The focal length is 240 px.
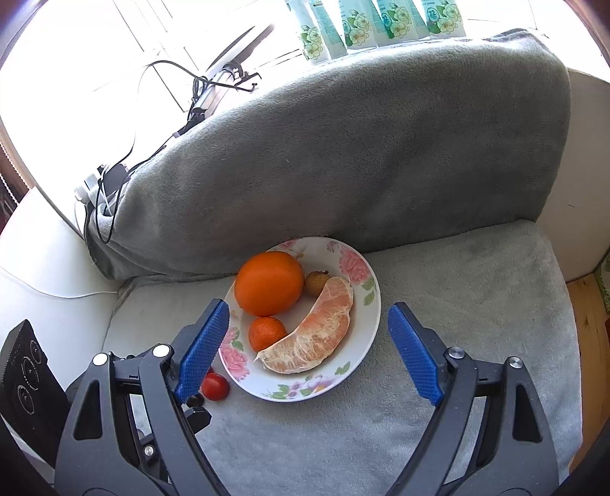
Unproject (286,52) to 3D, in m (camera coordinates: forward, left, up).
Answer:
(0.678, 0.075, 0.714)

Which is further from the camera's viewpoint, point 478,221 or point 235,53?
point 235,53

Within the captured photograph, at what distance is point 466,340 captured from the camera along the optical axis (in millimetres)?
154

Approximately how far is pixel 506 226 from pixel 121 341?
2.250 ft

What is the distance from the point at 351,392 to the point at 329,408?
25 millimetres

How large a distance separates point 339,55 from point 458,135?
21.4 cm

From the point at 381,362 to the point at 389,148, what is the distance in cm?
17.8

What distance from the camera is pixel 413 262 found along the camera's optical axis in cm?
22.8

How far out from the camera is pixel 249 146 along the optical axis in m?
0.174

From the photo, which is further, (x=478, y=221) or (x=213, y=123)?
(x=478, y=221)

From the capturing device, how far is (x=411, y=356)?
3.19 inches

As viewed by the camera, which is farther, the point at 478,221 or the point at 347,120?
the point at 478,221

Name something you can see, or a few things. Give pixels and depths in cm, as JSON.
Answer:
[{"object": "small brown fruit", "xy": [317, 282], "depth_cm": 23.2}, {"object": "peeled pomelo segment", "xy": [317, 340], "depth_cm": 18.7}, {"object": "red cherry tomato", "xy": [215, 385], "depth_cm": 20.3}, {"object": "grey blanket-covered backrest", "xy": [343, 160], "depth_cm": 17.6}, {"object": "small mandarin", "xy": [265, 332], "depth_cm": 20.7}, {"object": "flowered plate", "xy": [366, 267], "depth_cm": 21.4}]

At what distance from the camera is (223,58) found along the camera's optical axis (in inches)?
12.62

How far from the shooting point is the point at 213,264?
12.41 inches

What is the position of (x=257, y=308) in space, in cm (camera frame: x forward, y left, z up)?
(22.6, 4.9, -6.8)

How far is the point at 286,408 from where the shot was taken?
0.599 ft

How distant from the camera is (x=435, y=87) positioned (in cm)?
11.5
